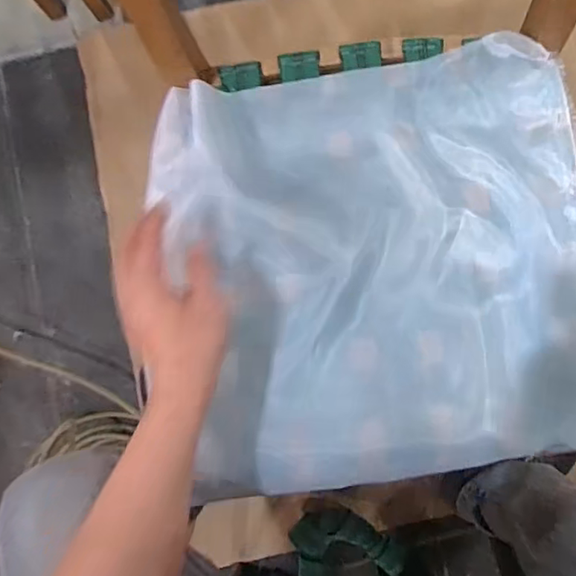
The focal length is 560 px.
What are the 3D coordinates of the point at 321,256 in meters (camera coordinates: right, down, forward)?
(0.037, -0.034, 0.586)

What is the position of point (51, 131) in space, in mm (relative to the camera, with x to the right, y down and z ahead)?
(-434, -296, 1121)

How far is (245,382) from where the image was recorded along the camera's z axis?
23.13 inches

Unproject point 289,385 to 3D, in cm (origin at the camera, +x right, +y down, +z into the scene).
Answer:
(0.5, 10.0, 58.0)

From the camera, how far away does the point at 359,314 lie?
22.58 inches

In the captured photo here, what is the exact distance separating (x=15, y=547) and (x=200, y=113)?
0.437 metres

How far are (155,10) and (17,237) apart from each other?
700mm

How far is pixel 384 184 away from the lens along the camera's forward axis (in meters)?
0.580

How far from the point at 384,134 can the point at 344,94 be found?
0.212 feet

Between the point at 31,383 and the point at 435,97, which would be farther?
the point at 31,383

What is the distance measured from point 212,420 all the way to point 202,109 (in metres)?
0.326

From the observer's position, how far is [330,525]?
938mm

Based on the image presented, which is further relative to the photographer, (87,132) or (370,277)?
(87,132)

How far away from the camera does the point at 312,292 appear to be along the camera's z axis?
58.6cm

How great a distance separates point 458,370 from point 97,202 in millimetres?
809

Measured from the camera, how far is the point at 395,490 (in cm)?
96.5

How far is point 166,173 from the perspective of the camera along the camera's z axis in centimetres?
61.8

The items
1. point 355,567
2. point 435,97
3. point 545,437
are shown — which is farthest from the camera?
point 355,567

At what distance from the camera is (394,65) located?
601mm

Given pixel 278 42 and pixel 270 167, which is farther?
pixel 278 42

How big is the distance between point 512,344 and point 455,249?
11.2 cm

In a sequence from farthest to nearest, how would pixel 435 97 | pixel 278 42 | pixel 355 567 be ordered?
pixel 278 42
pixel 355 567
pixel 435 97

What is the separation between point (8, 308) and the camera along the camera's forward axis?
1109mm
